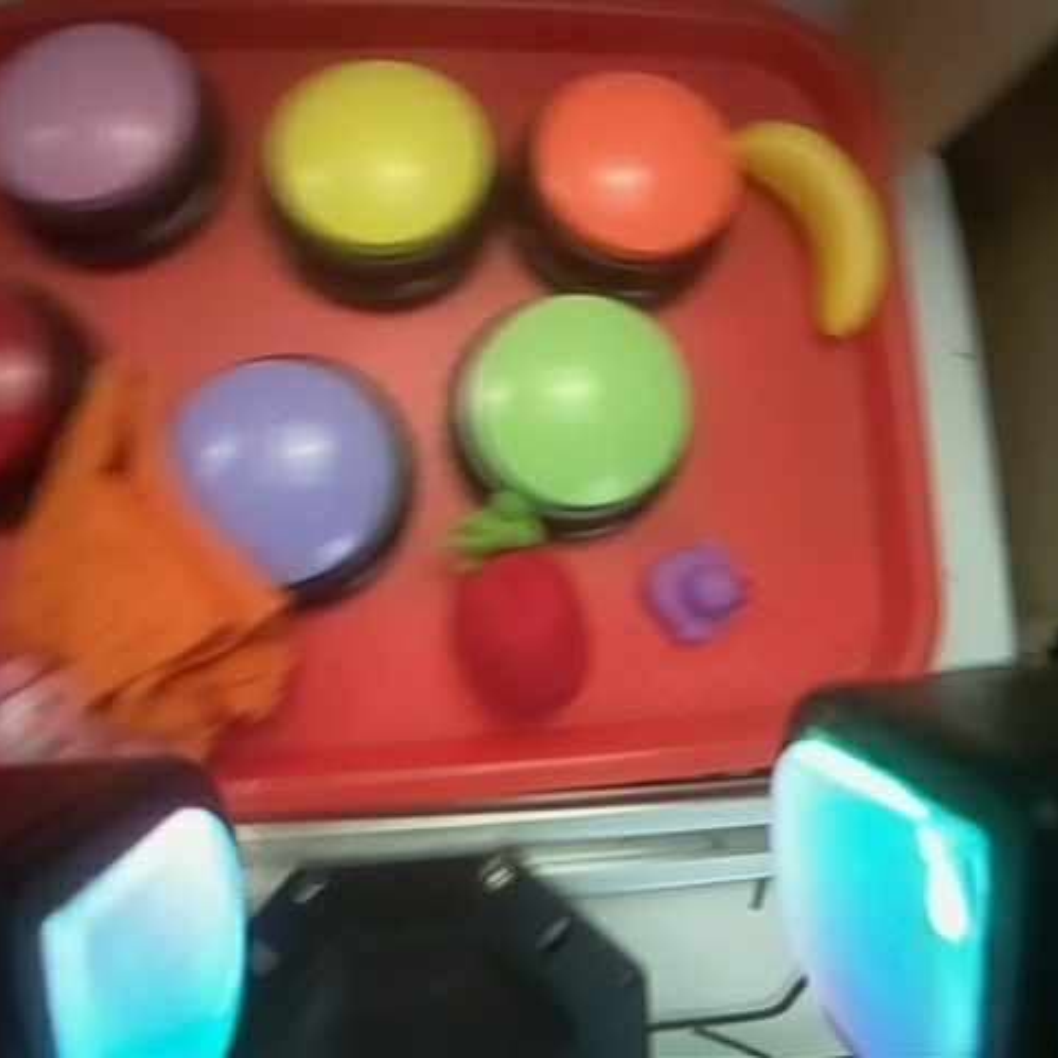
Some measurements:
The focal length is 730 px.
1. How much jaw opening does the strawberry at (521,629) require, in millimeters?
39
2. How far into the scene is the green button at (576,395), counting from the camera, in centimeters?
23.6
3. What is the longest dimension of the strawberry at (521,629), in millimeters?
68
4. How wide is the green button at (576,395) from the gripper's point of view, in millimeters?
77
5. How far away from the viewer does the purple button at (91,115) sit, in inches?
9.1
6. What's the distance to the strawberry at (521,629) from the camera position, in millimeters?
221
